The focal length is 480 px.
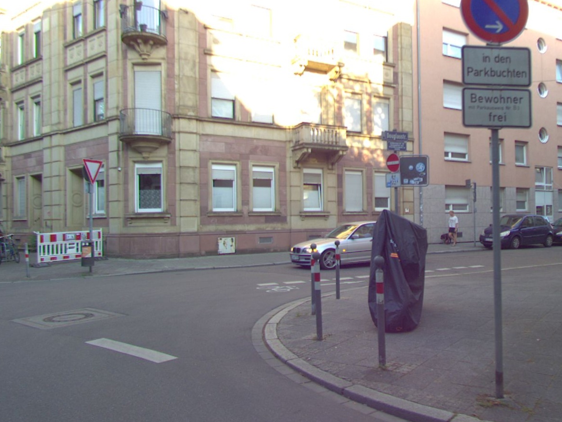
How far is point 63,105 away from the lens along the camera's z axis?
21.7 m

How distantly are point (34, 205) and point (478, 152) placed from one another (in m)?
22.5

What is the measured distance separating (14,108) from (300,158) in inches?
588

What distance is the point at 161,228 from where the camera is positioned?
1809 centimetres

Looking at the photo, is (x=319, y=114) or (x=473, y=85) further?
(x=319, y=114)

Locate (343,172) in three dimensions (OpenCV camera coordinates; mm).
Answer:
(2851, -1687, 21516)

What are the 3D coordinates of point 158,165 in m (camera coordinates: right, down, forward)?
(-4.48, -1.64, 18.37)

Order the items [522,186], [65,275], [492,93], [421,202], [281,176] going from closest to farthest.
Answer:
1. [492,93]
2. [65,275]
3. [281,176]
4. [421,202]
5. [522,186]

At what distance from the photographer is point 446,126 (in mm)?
24270

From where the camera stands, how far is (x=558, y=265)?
13.3m

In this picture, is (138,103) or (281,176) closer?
(138,103)

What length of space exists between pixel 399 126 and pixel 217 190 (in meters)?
9.62

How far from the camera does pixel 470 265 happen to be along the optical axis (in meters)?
14.8

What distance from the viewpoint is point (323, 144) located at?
19895 mm

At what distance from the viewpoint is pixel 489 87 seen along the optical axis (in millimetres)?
3637

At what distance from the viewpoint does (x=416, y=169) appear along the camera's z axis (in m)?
10.2

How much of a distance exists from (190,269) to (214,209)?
3.88 metres

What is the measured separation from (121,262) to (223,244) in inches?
142

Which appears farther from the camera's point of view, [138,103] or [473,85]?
[138,103]

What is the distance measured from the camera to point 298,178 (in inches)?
801

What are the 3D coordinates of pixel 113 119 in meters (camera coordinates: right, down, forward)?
(-6.10, -3.31, 18.58)

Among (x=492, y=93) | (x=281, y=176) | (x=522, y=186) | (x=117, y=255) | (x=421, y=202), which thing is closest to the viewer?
(x=492, y=93)

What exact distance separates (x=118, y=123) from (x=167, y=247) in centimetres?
485
